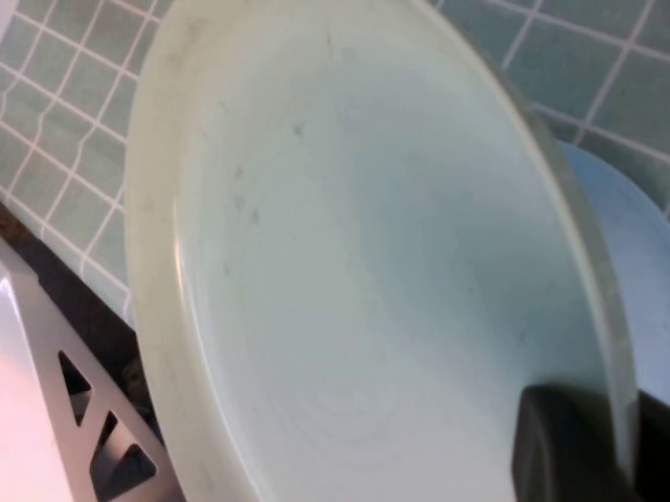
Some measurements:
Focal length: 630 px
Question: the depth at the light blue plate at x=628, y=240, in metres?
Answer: approximately 0.280 metres

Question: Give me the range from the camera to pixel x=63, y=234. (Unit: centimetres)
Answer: approximately 45.2 centimetres

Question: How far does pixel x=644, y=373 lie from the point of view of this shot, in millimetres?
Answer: approximately 270 millimetres

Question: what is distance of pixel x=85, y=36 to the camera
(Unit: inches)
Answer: approximately 18.1 inches

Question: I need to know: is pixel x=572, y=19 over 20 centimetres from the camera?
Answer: yes

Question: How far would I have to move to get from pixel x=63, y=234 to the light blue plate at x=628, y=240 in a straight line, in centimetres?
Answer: approximately 36.3 centimetres

